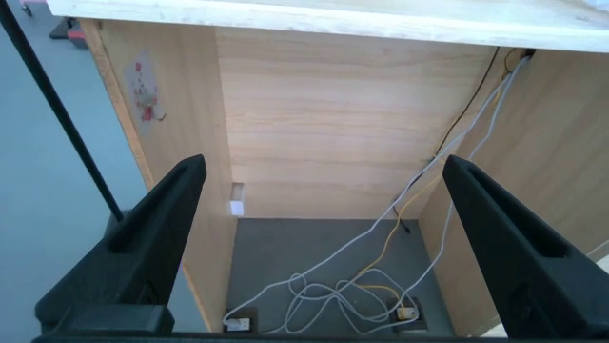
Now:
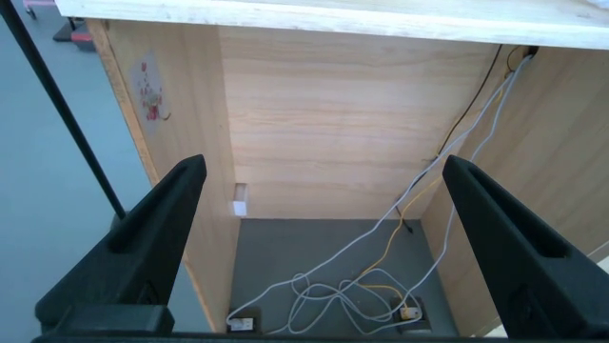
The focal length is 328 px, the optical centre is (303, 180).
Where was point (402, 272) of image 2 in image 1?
[399, 272]
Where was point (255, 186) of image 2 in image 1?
[252, 185]
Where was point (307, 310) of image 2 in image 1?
[304, 310]
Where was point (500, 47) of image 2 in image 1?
[497, 48]
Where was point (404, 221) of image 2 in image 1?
[402, 221]
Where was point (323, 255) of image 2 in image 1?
[320, 255]
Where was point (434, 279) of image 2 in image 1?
[430, 279]
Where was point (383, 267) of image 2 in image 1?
[379, 267]
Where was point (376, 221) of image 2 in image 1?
[373, 221]
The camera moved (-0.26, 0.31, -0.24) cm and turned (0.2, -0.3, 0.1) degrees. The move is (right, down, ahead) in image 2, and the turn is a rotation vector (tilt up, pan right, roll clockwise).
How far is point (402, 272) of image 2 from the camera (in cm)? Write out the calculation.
Match in image 1: (399, 272)
Lens distortion: small
Without the rotation = (399, 272) rotated by (-0.2, 0.3, -0.1) degrees = (401, 273)
Disparity in x = 401 − 402 = -1 px, too small to triangulate
Estimated depth ≈ 116.9 cm
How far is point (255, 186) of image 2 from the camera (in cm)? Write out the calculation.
Match in image 1: (252, 185)
Lens distortion: small
Without the rotation = (252, 185) rotated by (-0.2, 0.3, -0.1) degrees = (254, 186)
Disparity in x = 254 − 255 = -1 px, too small to triangulate
Estimated depth ≈ 113.1 cm
